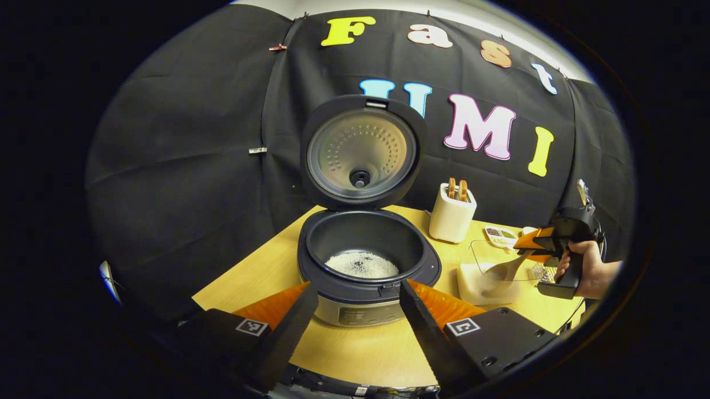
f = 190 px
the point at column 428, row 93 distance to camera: 26 inches.
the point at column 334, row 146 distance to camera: 13 inches.
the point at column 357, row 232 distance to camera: 16 inches.
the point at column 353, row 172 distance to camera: 14 inches.
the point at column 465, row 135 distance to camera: 27 inches.
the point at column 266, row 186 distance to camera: 37 inches.
